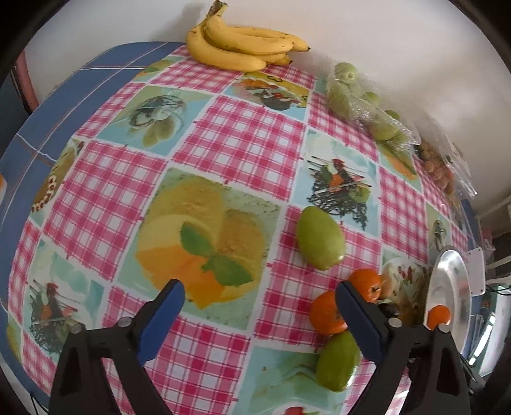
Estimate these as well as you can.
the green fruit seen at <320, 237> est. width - 1.5 inches
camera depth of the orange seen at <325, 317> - 5.2 inches
